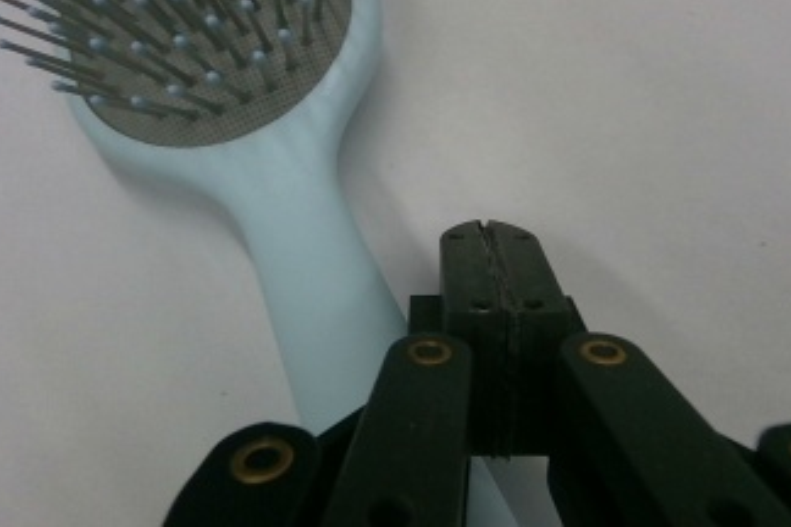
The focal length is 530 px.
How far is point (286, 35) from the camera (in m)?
0.10
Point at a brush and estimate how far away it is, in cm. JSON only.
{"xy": [211, 42], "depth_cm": 9.7}
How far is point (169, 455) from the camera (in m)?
0.11
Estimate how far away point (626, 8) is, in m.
0.14
